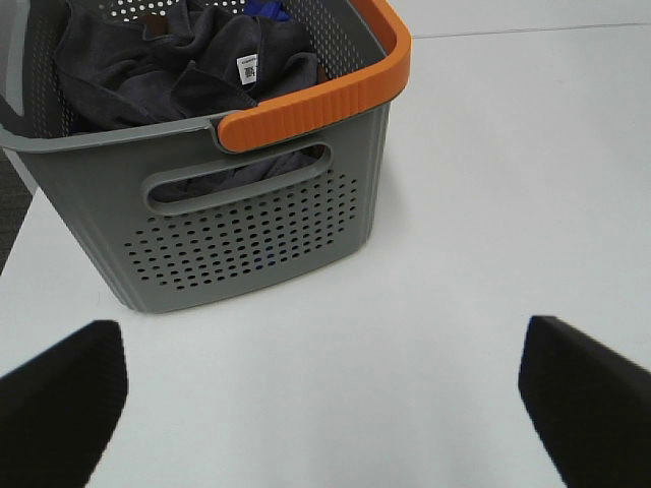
- the spot at column 202, row 134 vs the dark navy-grey towel @ column 173, row 60 nearer: the spot at column 202, row 134
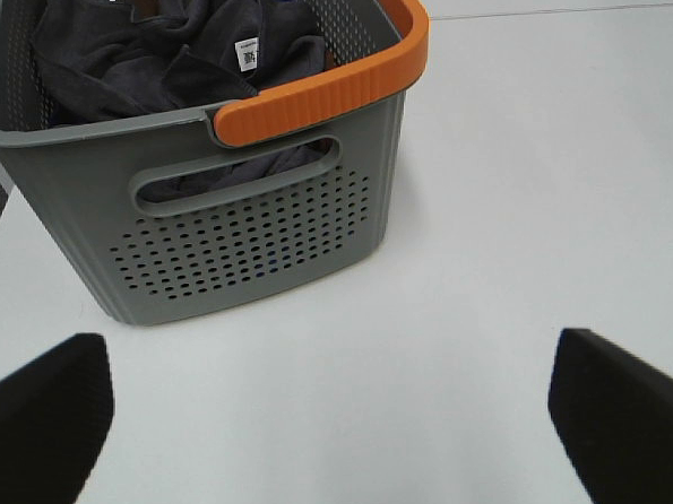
- the spot at column 317, row 87 vs the bench @ column 514, row 202 nearer: the spot at column 317, row 87
